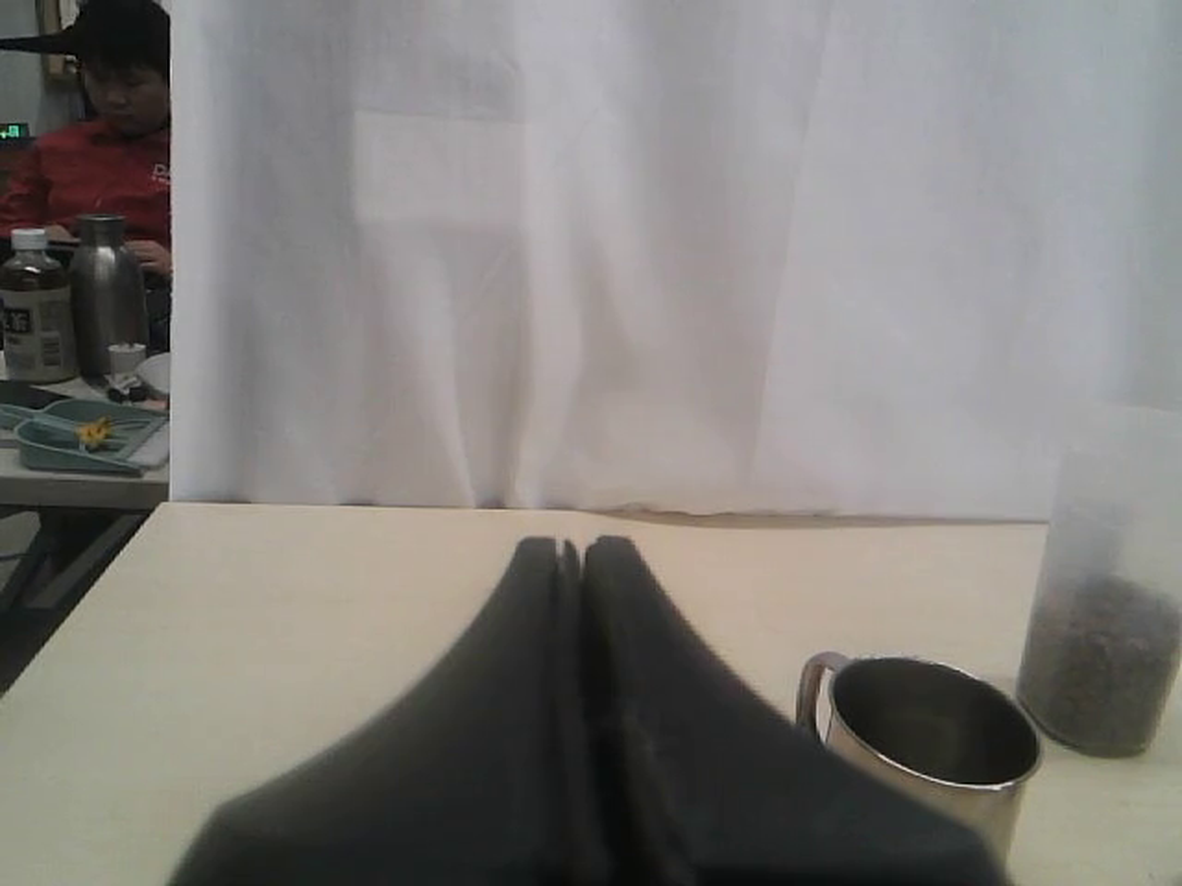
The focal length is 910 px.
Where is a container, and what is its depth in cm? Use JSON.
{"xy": [1097, 672], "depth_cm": 47.2}
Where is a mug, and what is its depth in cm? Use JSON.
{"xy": [926, 728], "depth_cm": 41.5}
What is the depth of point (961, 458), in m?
0.727
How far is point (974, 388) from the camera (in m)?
0.709
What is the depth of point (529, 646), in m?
0.086
